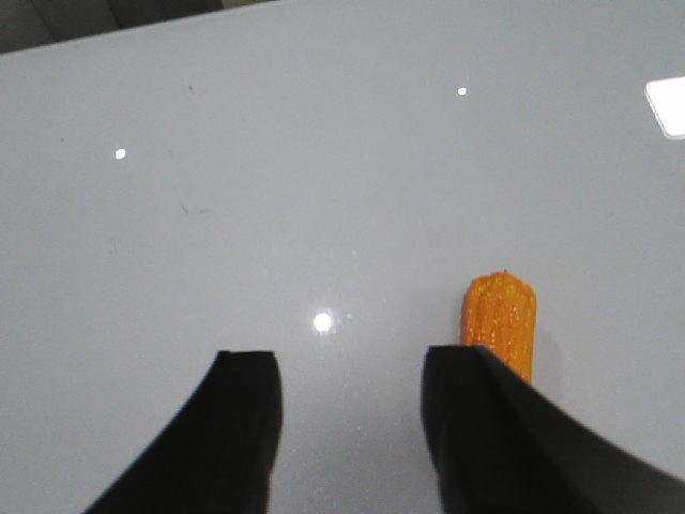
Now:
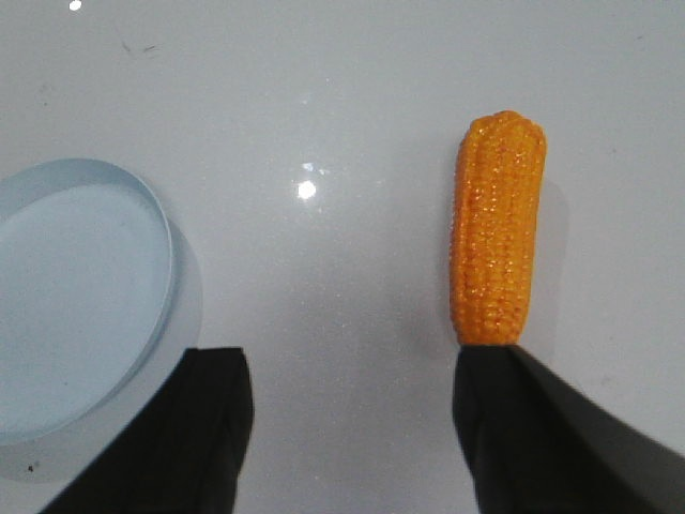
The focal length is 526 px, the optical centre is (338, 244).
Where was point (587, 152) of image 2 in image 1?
[572, 307]
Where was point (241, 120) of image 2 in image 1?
[277, 270]
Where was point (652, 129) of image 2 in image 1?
[626, 289]
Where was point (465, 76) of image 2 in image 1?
[466, 240]
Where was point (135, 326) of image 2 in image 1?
hidden
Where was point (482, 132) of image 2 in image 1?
[481, 288]
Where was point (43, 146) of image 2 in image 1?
[106, 287]
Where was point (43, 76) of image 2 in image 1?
[112, 229]
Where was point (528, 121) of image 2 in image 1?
[519, 281]
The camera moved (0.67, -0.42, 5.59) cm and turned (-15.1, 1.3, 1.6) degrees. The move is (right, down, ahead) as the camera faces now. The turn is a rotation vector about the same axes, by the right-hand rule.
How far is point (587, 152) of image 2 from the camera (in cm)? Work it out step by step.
Match in image 1: (572, 307)
Lens distortion: small
Corrected for the turn = (572, 307) rotated by (15.1, -1.3, -1.6) degrees = (559, 161)
Parallax in x = 559 - 587 = -28 px
Pixels from centre = 559 - 338 = 221 px
Depth = (focal length * move right - pixels from centre * move ahead) / parallax = (526 * 0.67 - 221 * 5.59) / (-28) = (352.42 - 1235.39) / (-28) = -882.97 / (-28) = 31.5 cm
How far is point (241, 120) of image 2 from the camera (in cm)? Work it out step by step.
Match in image 1: (277, 270)
Lens distortion: small
Corrected for the turn = (277, 270) rotated by (15.1, -1.3, -1.6) degrees = (262, 131)
Parallax in x = 262 - 241 = 21 px
Pixels from centre = 262 - 338 = -76 px
Depth = (focal length * move right - pixels from centre * move ahead) / parallax = (526 * 0.67 - (-76) * 5.59) / 21 = (352.42 - (-424.84)) / 21 = 777.26 / 21 = 37.0 cm
